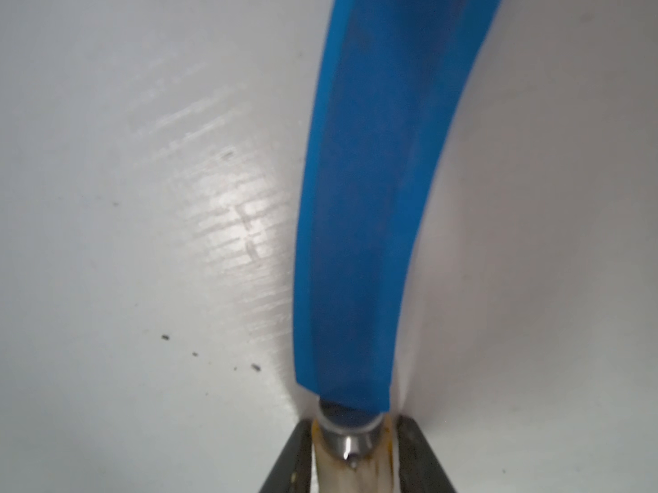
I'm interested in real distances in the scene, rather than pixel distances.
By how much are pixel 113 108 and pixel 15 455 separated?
11.9 centimetres

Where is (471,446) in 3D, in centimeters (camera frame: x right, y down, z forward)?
(4.6, 6.1, 9.5)

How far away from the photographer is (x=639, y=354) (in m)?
0.079

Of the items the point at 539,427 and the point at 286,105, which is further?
the point at 539,427

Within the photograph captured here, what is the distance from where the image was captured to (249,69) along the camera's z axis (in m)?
0.059

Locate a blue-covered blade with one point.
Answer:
(373, 203)

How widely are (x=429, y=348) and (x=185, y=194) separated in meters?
0.071

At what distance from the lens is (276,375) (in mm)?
87

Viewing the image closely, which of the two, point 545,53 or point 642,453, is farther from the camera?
point 642,453

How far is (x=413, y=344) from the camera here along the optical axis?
81mm

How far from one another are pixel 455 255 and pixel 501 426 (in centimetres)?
5.9

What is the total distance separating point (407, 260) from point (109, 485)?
130 mm

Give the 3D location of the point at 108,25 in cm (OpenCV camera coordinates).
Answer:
(-4.0, -3.7, 5.8)

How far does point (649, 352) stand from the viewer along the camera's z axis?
78 millimetres

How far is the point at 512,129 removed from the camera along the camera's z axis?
0.060 metres

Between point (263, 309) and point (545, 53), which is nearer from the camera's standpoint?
point (545, 53)

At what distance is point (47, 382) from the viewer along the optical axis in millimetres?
91

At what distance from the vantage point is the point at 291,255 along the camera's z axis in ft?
0.235
